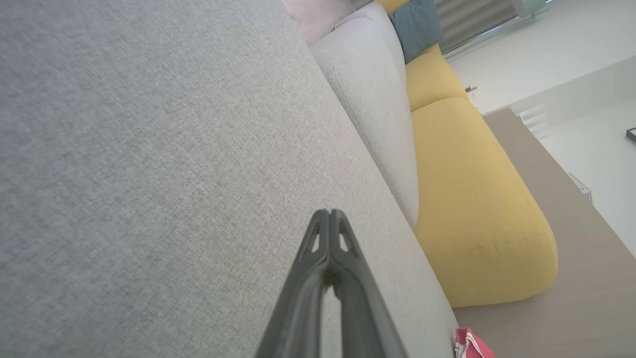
I'd like the distance from the camera to the point at (241, 351).
=> Somewhere near 14.7 cm.
Which sits closer to the camera, the point at (557, 29) or the point at (526, 318), in this frame?
=> The point at (526, 318) is nearer the lens.
What's the depth to the point at (596, 3)?
=> I'd say 219.1 cm.
